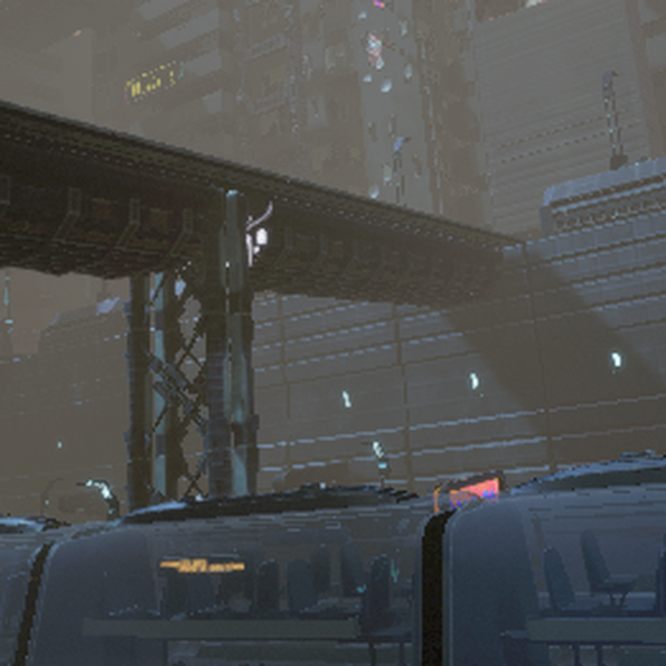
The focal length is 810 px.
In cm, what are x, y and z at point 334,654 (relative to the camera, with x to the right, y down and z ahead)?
(20, 522, 1507)

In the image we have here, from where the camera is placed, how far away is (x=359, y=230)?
23.3m

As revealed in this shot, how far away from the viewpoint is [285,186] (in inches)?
817

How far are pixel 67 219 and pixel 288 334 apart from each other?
66.2ft

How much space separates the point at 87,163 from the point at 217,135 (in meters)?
39.0

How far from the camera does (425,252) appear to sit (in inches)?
1040

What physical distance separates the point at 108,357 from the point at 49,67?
140 feet

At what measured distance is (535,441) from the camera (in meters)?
28.9

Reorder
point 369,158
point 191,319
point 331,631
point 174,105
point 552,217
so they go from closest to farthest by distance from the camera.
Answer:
point 331,631, point 552,217, point 191,319, point 369,158, point 174,105

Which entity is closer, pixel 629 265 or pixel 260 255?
pixel 260 255

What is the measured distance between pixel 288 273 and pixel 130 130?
138 feet

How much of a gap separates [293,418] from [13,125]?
22202mm

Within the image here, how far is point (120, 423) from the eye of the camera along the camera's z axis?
43488 mm

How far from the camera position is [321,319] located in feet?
116

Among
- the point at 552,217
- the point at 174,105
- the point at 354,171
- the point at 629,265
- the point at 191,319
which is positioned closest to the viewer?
the point at 629,265

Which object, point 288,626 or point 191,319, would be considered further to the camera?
point 191,319

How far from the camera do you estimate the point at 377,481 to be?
3352 cm

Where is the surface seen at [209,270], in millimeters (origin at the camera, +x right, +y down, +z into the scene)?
(-2707, -1562, 19842)

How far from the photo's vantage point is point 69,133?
53.8ft

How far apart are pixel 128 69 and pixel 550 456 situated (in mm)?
49372

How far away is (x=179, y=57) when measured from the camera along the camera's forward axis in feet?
190

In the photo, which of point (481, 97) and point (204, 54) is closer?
point (481, 97)

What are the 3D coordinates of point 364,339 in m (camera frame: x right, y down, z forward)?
(1.43, 0.11, 33.89)
